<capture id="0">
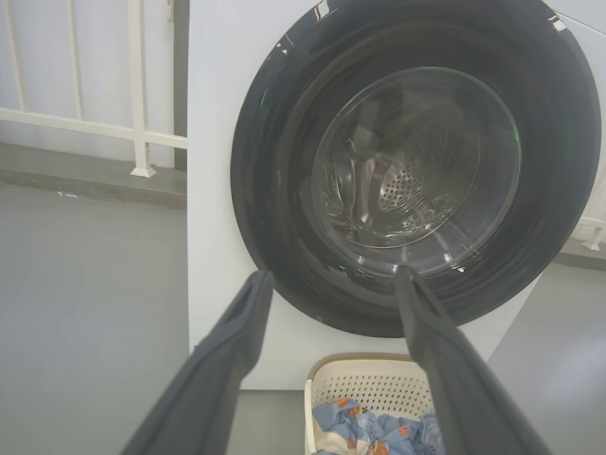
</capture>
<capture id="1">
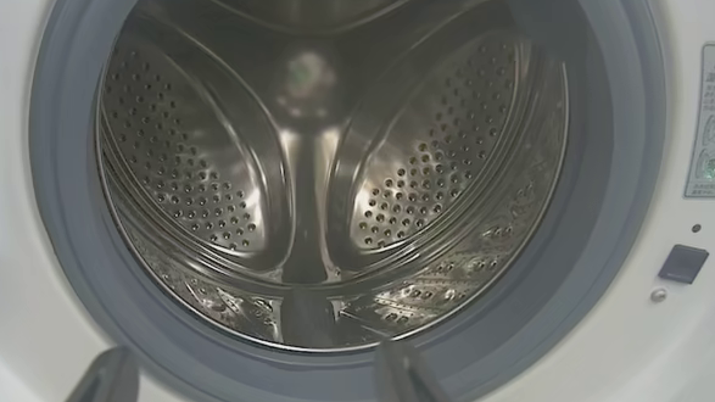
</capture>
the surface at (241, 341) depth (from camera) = 38.4 cm.
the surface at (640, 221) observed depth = 34.9 cm.
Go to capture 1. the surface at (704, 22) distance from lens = 30.8 cm.
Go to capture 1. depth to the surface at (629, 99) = 31.6 cm.
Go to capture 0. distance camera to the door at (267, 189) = 38.3 cm.
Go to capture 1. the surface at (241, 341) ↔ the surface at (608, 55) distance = 26.0 cm.
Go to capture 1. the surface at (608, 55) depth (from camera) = 30.5 cm.
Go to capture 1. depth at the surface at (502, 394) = 39.0 cm.
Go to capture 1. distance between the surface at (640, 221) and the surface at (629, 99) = 7.2 cm.
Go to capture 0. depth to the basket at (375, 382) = 57.9 cm.
